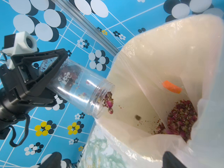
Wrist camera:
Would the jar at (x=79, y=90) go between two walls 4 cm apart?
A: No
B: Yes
A
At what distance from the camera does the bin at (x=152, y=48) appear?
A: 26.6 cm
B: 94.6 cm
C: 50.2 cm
A
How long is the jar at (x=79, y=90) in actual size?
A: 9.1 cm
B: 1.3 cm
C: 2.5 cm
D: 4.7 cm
A
